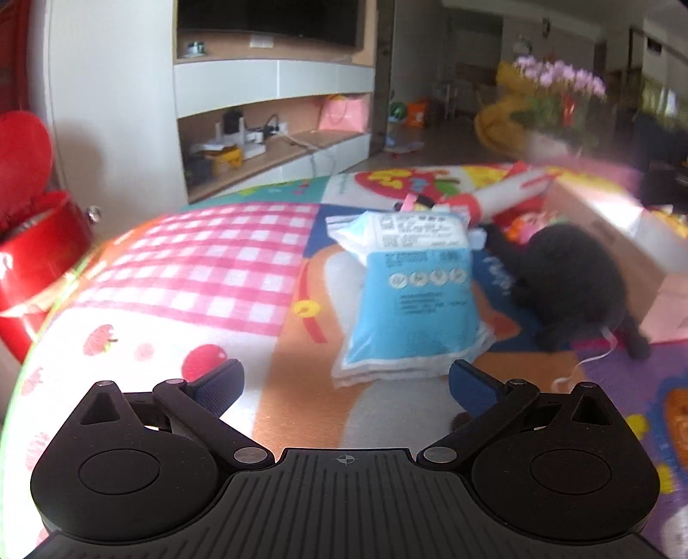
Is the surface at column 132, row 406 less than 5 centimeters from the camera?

no

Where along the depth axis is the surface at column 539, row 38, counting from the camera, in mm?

Close to 3267 millimeters.

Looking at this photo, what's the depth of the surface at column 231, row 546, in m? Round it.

0.03 meters, roughly.

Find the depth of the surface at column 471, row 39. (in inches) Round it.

Somewhere near 160 inches.

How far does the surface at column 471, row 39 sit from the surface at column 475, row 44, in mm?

Straight line: 124 millimeters.

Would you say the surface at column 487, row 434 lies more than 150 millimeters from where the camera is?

no

